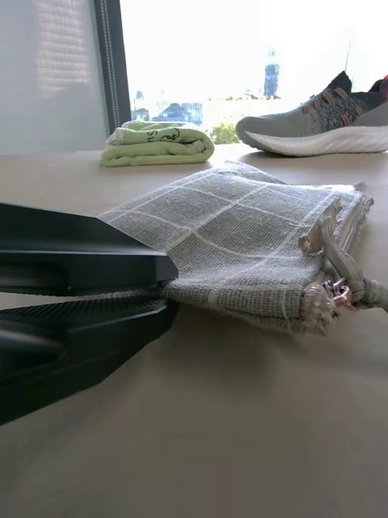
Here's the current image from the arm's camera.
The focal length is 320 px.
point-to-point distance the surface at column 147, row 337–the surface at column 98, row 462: 2.7 cm
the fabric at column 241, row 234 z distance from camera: 13.9 cm
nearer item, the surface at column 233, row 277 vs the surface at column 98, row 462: the surface at column 98, row 462
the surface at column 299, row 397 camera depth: 7.6 cm
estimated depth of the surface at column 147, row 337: 7.7 cm
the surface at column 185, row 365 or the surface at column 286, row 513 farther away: the surface at column 185, row 365
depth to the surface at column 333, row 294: 8.3 cm
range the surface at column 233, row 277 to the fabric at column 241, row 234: 5.0 cm
